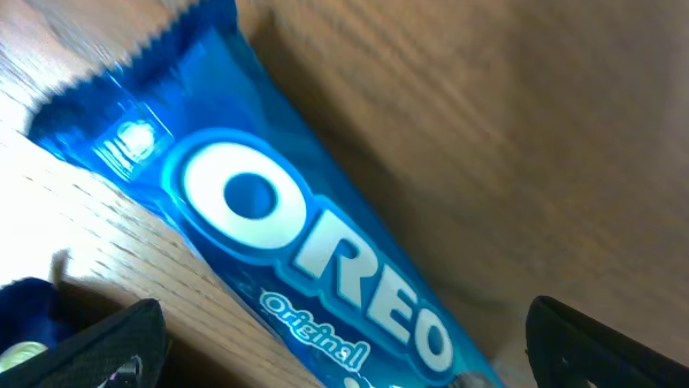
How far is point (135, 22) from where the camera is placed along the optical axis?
10.4cm

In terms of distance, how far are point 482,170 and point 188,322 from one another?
0.383 ft

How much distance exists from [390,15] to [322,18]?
0.071ft

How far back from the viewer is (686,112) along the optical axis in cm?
14.5

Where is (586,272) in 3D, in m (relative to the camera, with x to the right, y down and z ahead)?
(0.099, 0.032, 0.154)

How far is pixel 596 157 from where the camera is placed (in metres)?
0.142

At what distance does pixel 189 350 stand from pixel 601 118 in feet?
0.565

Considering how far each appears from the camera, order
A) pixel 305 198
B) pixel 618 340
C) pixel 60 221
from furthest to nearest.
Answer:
pixel 60 221
pixel 305 198
pixel 618 340

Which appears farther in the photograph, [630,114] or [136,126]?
[630,114]

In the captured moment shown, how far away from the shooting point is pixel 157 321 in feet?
0.304

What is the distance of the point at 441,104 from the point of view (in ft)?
0.415

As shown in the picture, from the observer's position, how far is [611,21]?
0.428ft

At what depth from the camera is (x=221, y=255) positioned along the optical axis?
0.286ft

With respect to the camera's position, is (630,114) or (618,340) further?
(630,114)

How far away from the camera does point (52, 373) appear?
2.36 inches

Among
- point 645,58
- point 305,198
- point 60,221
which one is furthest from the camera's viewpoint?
point 645,58

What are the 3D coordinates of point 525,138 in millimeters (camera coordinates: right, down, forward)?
(65, -20, 135)

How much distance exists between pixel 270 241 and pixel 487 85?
0.298 feet

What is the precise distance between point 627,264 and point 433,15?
0.131m

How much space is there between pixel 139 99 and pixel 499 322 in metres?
0.148

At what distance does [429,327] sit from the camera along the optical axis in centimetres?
11.2

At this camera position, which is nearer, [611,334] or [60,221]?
[611,334]

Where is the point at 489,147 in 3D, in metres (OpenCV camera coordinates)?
(0.052, -0.016, 0.133)
